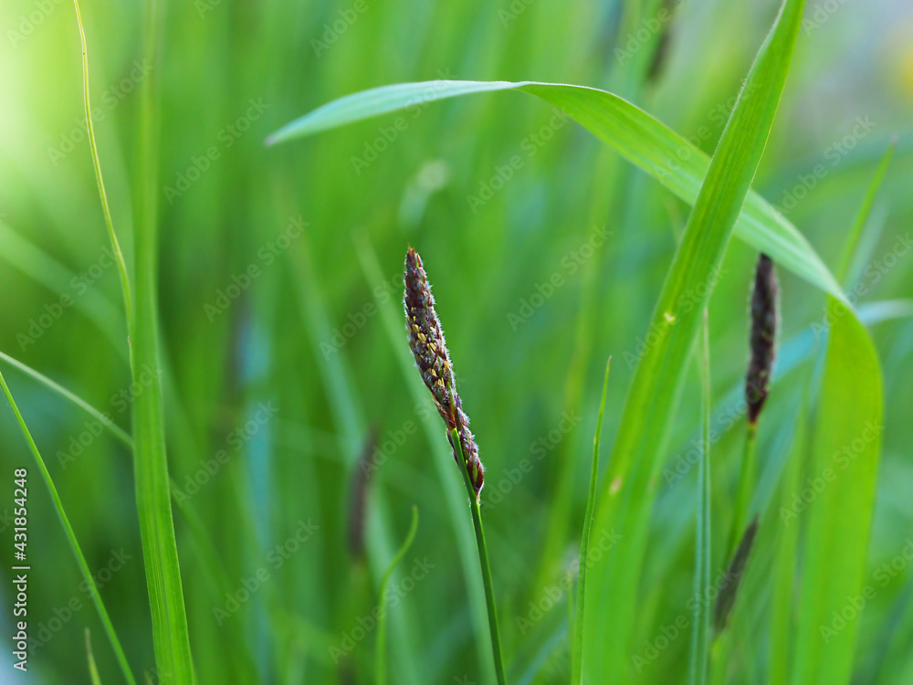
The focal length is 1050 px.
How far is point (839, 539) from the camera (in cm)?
14.3
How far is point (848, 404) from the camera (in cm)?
14.1
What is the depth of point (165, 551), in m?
0.116
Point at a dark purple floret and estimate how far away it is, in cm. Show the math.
Pixel: (761, 336)
Edge pixels: (752, 424), (767, 256)
Size in pixels = √((767 − 752)² + (424 − 256)²) = 169 px
Real size ≈ 2.1 cm
Depth = focal length × real size ÷ size in pixels = 1050 × 2.1 ÷ 169 = 13.0 cm
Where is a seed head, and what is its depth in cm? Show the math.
Pixel: (436, 364)
Edge pixels: (409, 247), (477, 498)
Size in pixels = √((477 − 409)² + (498 − 247)²) = 260 px
Real size ≈ 2.6 cm
Depth = focal length × real size ÷ size in pixels = 1050 × 2.6 ÷ 260 = 10.5 cm
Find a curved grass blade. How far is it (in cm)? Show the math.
Pixel: (610, 131)
Edge pixels: (318, 108), (838, 286)
Size in pixels = √((838 − 318)² + (286 − 108)²) = 550 px
Real size ≈ 6.8 cm
Depth = focal length × real size ÷ size in pixels = 1050 × 6.8 ÷ 550 = 13.0 cm
